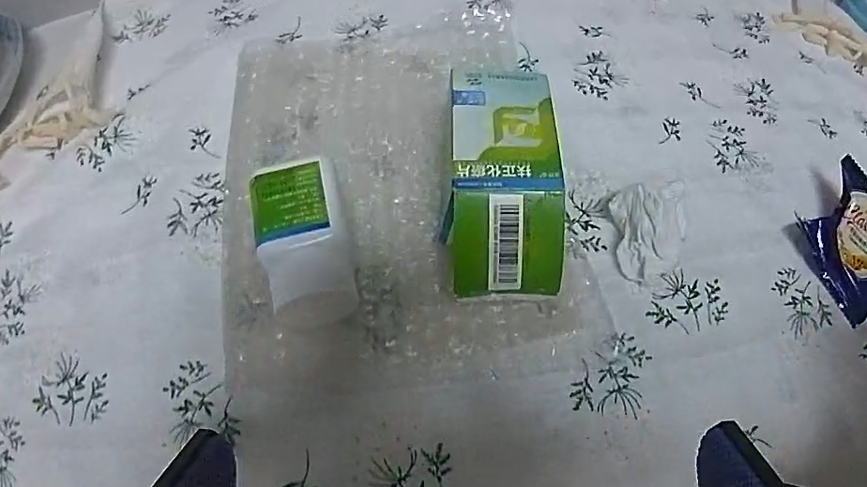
To get to the green box at pixel (503, 227) in this view, which way must the blue packet at pixel (862, 249) slide, left or right? -> Left
Is the green box at pixel (503, 227) too wide to fit in a gripper that opens to 9 centimetres? Write 1 for yes and 0 for no. -> 0
